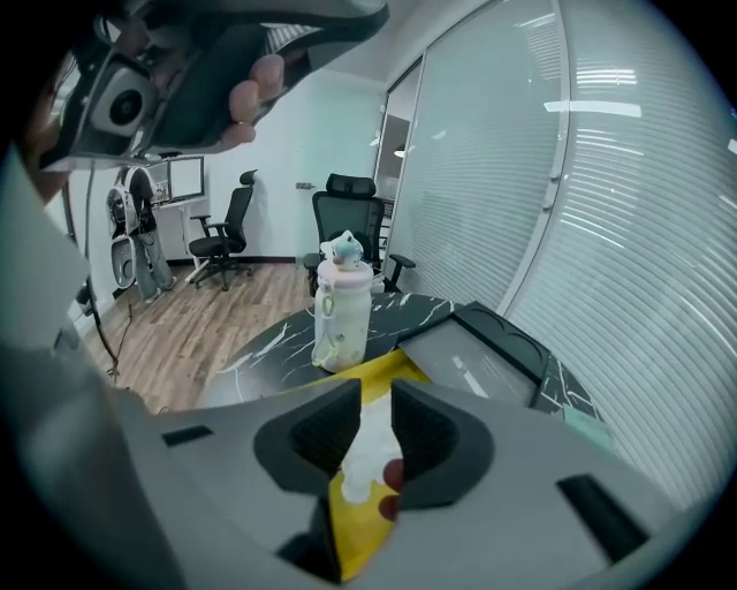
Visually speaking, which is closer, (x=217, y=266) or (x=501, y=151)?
(x=501, y=151)

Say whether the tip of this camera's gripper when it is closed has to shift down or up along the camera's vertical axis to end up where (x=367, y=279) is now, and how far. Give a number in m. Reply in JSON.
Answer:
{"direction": "up", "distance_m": 0.069}

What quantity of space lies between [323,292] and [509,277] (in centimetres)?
61.6

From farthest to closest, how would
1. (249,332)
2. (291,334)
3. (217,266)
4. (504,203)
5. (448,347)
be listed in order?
(217,266) → (249,332) → (504,203) → (291,334) → (448,347)

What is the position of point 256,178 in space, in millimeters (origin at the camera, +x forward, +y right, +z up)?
(1559, -1349, 1330)

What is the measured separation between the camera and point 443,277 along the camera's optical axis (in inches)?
32.62

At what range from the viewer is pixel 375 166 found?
179.0cm

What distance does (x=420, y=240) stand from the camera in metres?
0.999

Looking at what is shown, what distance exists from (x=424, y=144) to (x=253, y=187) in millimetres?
1888

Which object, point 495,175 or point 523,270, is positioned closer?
point 523,270

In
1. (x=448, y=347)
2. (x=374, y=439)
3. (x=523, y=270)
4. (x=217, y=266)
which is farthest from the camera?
(x=217, y=266)

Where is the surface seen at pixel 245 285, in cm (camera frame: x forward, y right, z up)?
(160.6, -135.6, 8.4)

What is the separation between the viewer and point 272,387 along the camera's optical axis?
20.9cm

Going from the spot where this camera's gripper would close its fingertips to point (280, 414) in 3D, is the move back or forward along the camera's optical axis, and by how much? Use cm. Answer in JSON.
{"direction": "back", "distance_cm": 5.3}

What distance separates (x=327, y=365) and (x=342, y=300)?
11.4 centimetres

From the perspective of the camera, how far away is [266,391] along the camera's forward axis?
20.3 cm

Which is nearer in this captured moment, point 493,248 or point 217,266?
point 493,248

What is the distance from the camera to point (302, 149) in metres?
1.534

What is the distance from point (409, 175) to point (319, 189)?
1.214 metres

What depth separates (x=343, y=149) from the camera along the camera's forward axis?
163.4 centimetres

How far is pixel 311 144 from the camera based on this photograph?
1.532m

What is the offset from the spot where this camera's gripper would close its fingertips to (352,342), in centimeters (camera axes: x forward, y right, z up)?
(11.5, -1.9, -1.2)

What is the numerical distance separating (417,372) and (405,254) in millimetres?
999

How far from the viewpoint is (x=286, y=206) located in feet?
5.912

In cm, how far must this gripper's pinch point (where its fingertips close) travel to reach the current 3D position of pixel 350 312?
9.8

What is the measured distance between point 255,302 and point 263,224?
1.052 m

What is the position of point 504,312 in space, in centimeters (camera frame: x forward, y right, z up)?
(51.2, 45.5, -6.8)
